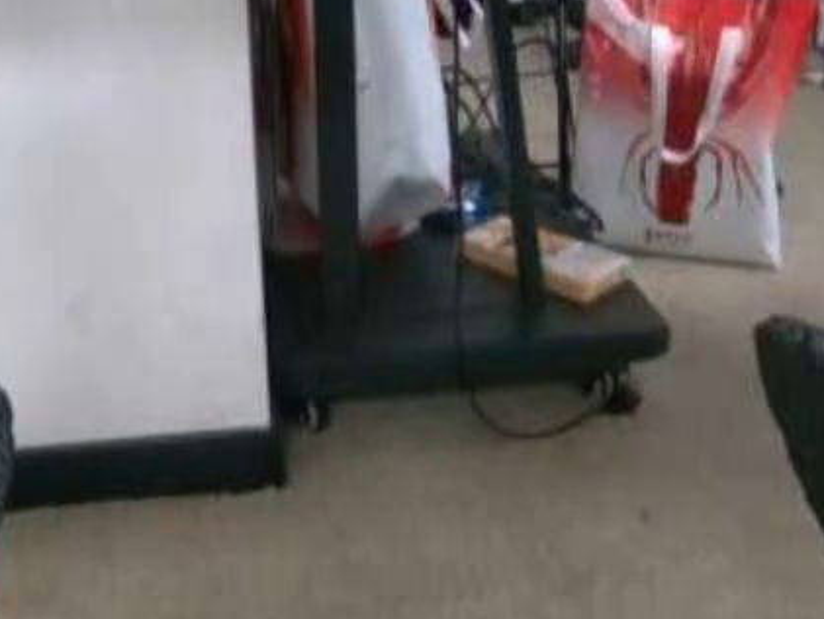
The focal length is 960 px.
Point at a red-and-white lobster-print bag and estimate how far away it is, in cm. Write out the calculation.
Position in the image: (693, 40)
Opposite edges: (580, 90), (782, 113)
Span in the image = √((782 - 580)² + (113 - 90)²) = 203 px
Real span ≈ 26.2 cm
Distance = focal length × real span / span in the image = 960 × 26.2 / 203 = 123.9 cm
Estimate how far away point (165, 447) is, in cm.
93.0
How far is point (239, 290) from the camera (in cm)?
89.8
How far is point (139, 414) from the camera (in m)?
0.927
